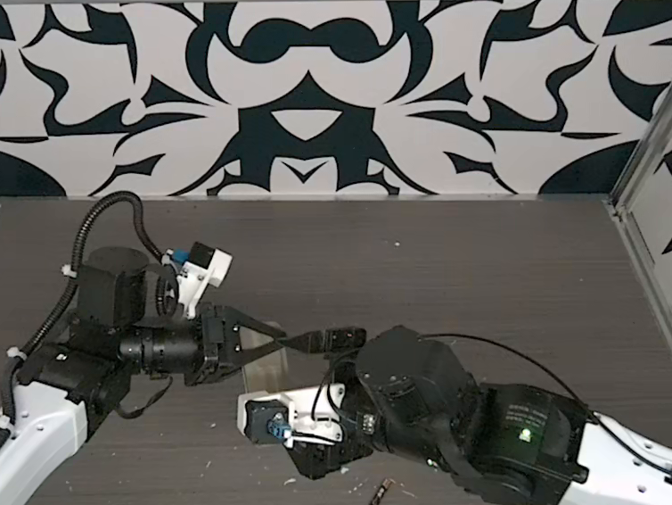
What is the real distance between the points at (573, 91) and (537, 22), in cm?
15.6
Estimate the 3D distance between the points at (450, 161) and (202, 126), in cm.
44.7
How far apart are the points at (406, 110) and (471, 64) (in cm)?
12.4
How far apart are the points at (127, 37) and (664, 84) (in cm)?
86.0
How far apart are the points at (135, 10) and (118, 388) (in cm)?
61.8
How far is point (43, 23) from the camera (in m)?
1.003
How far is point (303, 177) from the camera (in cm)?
124.3
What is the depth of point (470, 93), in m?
1.116
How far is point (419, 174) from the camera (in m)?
1.240
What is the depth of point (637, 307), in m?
1.126
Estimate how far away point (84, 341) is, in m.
0.631
